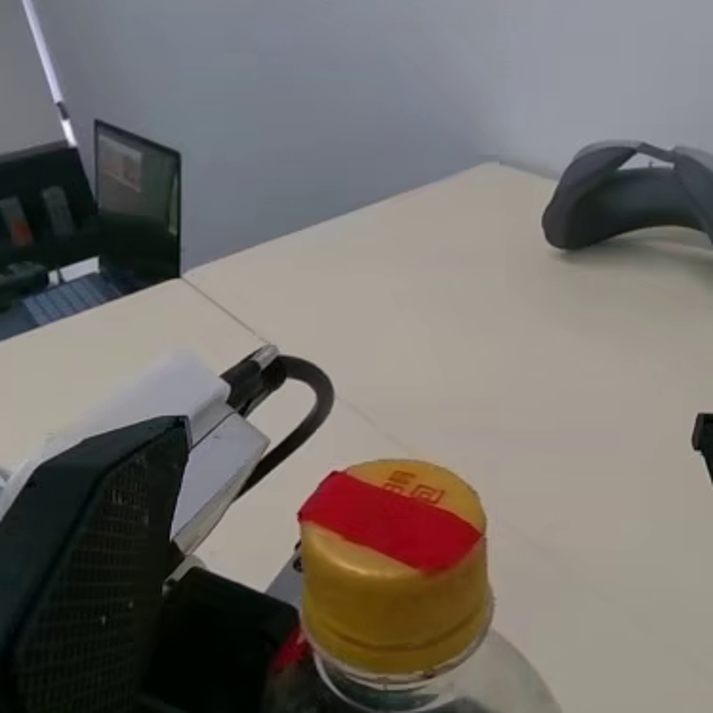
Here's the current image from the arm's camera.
How wide is the yellow cap at (397,601) where the fingers would close on it?
A. 0.023 meters
B. 0.047 meters
A
Could you estimate how far the yellow cap at (397,601) is from the camera?
A. 0.044 meters
B. 0.384 meters
C. 0.091 meters
D. 0.187 meters
C
What is the distance between the camera and the red label strip at (426,538)?
A. 0.044 meters
B. 0.094 meters
C. 0.202 meters
D. 0.020 meters
B
how far apart the yellow cap at (397,601) and the red label strip at (426,538)
0.008 meters.
